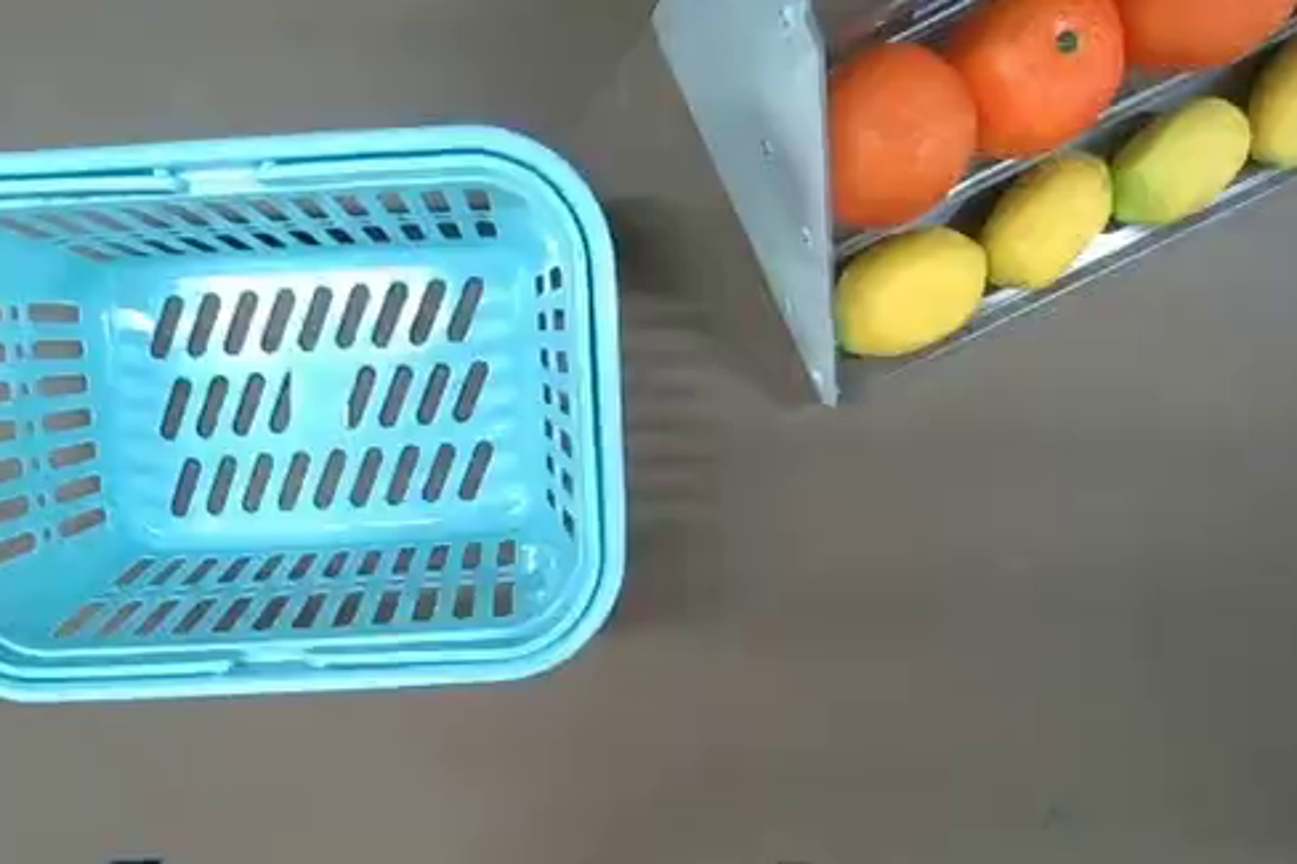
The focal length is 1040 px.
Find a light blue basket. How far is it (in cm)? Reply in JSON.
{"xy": [235, 418], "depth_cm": 61.0}
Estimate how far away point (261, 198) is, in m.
0.443
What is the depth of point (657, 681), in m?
0.641
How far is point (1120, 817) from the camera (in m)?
0.658
